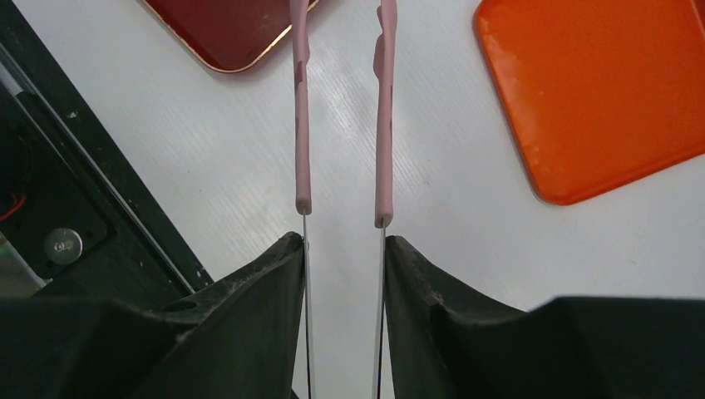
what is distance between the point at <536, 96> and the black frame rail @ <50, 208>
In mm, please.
409 millimetres
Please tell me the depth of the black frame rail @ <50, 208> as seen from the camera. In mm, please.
287 millimetres
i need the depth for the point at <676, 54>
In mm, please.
298 millimetres
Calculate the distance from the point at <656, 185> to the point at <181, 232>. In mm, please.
404 millimetres
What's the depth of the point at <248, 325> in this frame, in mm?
67 millimetres
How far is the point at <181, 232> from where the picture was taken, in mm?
297 millimetres
